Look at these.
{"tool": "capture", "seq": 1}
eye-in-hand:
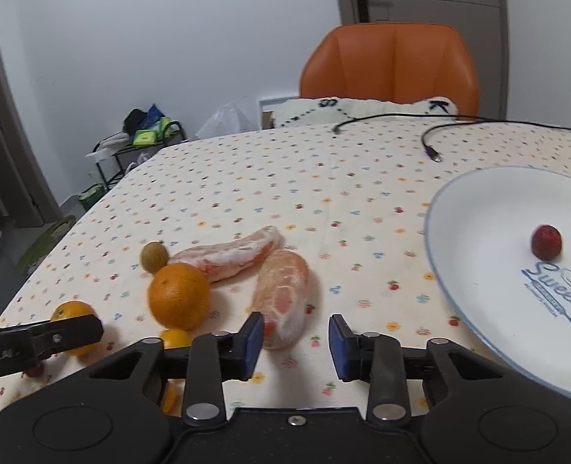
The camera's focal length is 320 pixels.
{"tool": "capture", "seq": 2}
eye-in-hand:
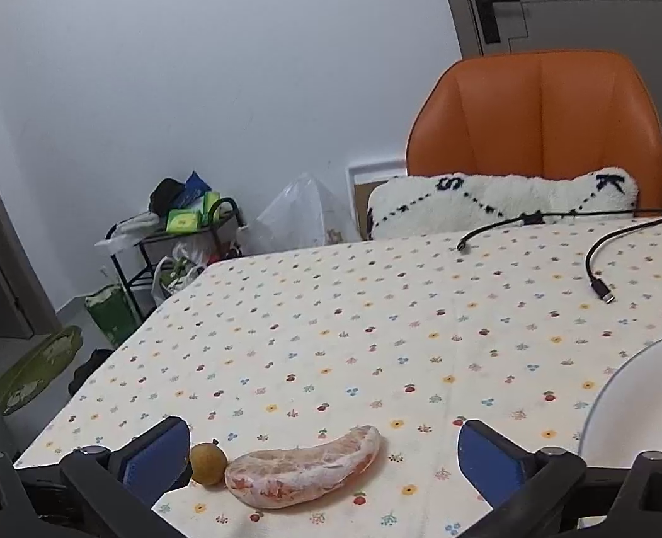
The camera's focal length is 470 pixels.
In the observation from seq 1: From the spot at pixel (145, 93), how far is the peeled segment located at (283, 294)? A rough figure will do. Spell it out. one hundred ninety-five centimetres
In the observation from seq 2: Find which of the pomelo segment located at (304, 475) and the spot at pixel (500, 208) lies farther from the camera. the spot at pixel (500, 208)
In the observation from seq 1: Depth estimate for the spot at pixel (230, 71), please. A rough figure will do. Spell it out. one hundred fifty-five centimetres
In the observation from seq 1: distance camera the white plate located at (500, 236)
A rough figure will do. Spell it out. nineteen centimetres
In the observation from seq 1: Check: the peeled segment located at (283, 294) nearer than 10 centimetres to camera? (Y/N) N
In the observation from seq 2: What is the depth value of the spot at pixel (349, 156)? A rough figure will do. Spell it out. one hundred seventy-one centimetres
